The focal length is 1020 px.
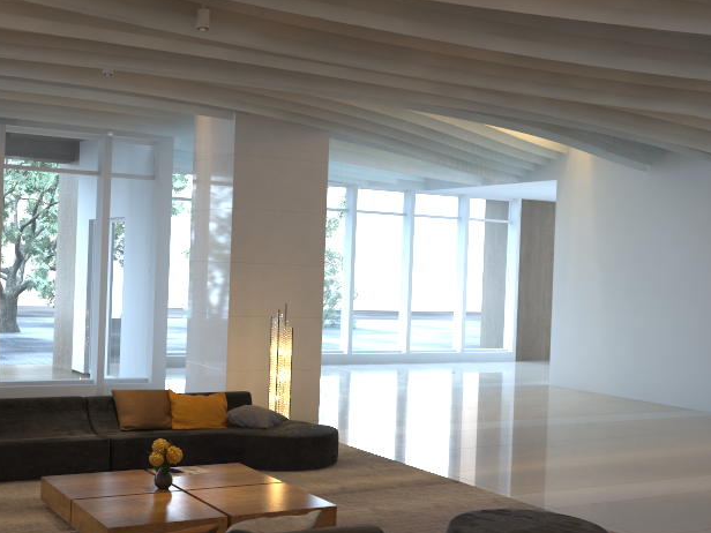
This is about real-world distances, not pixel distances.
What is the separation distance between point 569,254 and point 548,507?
9471 millimetres

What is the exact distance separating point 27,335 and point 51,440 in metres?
5.02

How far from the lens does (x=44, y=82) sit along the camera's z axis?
10.2 meters

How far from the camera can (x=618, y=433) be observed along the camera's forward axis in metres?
12.3

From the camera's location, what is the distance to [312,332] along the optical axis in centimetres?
1232

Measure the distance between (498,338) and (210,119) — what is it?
11.4 m

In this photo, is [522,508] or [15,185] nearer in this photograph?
[522,508]

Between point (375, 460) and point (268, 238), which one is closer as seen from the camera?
point (375, 460)

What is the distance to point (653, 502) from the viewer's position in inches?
336

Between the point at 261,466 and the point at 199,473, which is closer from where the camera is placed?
the point at 199,473

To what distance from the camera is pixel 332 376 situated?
57.4ft

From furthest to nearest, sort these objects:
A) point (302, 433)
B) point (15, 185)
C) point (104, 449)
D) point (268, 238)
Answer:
point (15, 185) > point (268, 238) > point (302, 433) > point (104, 449)

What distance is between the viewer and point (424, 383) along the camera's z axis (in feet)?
55.6

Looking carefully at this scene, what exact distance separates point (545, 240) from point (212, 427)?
1428 centimetres

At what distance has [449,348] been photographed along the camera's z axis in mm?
21482

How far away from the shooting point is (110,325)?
1375 cm

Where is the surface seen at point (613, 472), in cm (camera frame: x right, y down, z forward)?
(246, 197, 980)

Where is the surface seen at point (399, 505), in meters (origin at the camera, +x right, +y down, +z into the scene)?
(0.35, 1.87, 7.97)

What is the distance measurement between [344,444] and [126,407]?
2.47 metres

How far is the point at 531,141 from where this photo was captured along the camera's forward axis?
52.3 ft

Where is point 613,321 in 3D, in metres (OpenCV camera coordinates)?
(4.09, 0.87, 16.30)

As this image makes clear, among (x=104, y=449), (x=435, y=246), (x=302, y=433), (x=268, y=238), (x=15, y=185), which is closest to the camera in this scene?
(x=104, y=449)

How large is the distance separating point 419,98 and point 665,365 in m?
7.35
